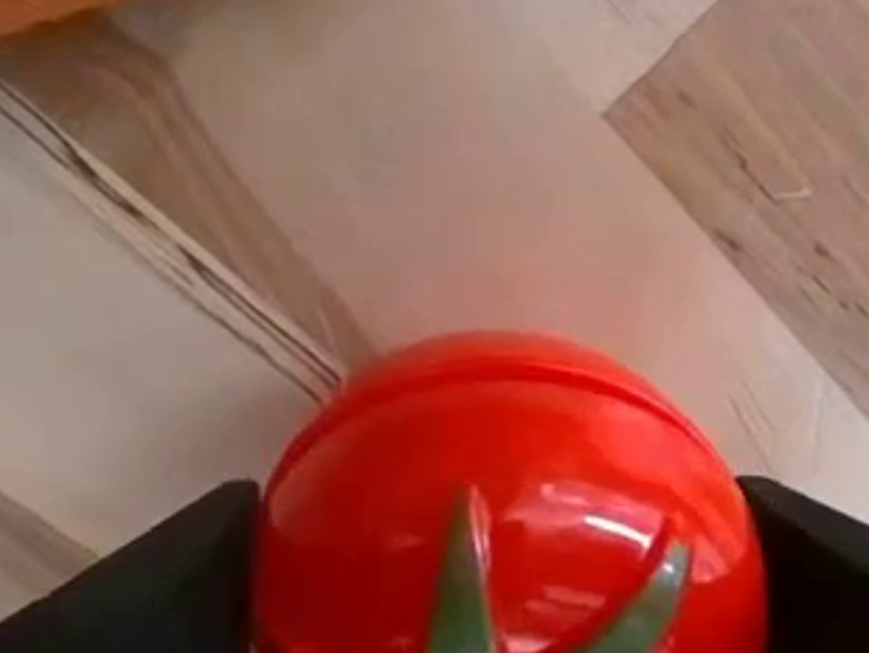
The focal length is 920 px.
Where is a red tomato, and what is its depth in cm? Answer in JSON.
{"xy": [504, 569], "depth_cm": 8.0}
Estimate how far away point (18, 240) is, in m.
0.11
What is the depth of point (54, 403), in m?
0.12
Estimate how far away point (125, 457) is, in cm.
12.2
